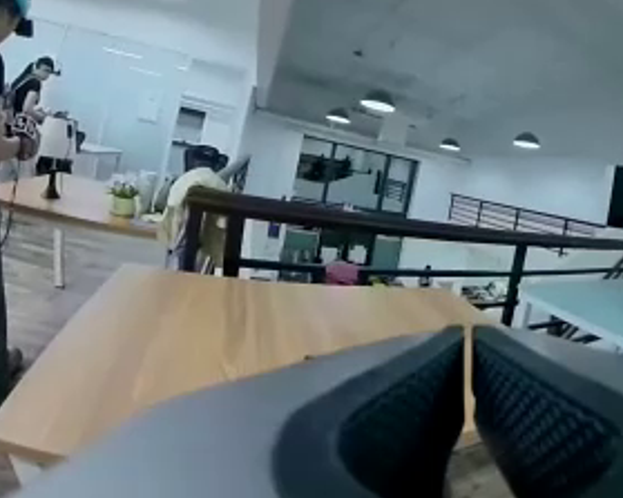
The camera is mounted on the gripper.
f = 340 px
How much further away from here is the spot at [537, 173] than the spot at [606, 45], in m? 3.04
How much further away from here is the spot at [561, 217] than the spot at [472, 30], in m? 1.70
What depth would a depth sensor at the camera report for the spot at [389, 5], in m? 3.55
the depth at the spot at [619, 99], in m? 3.38
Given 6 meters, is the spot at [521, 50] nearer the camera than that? yep
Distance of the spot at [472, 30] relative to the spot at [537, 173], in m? 3.56
